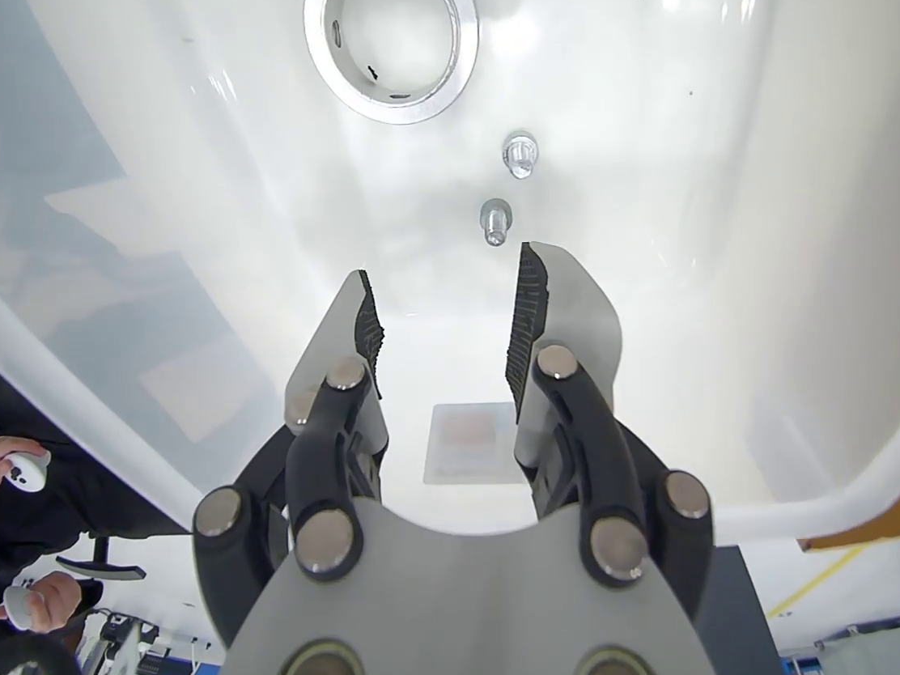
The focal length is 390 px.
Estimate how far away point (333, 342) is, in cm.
9.8
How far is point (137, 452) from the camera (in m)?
0.096
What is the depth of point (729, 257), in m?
0.162
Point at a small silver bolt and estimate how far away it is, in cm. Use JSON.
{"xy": [519, 146], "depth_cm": 13.6}
